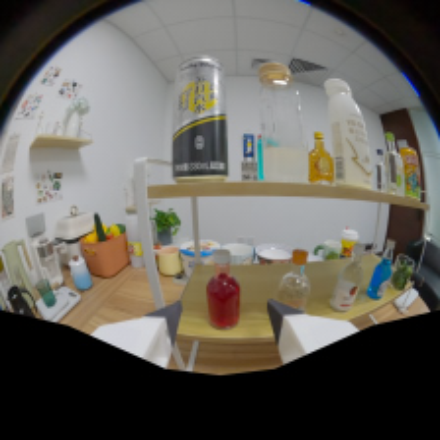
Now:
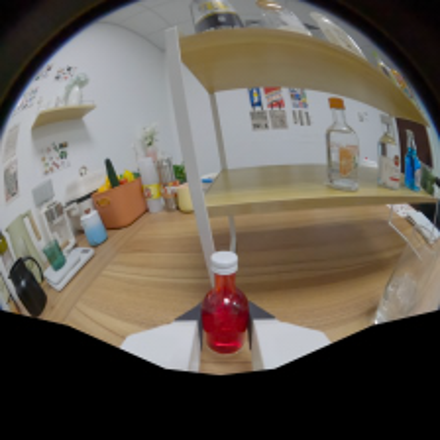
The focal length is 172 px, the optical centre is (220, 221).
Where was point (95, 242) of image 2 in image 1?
[81, 287]
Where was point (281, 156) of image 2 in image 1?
[267, 209]
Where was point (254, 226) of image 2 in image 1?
hidden
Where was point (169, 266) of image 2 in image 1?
hidden
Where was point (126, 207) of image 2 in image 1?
[111, 261]
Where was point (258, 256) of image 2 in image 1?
hidden
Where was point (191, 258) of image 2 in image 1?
hidden
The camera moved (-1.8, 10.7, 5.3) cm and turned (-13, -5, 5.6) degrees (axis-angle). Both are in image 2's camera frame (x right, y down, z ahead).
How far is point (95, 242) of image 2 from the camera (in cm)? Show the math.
Match in image 1: (81, 287)
Lens distortion: too large to triangulate
Depth by eye ≈ 44.8 cm
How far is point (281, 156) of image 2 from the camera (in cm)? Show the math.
Match in image 1: (267, 209)
Lens distortion: too large to triangulate
Depth by eye ≈ 175.7 cm
